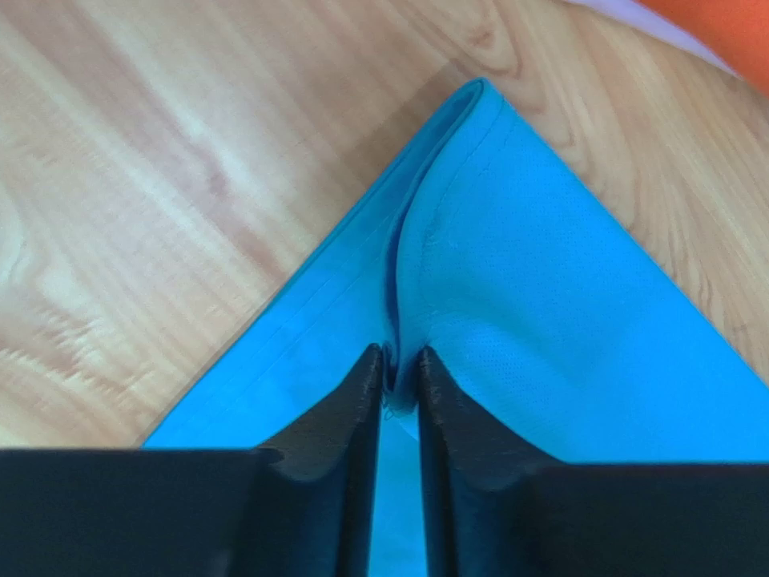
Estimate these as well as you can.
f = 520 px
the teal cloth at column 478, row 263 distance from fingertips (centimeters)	8
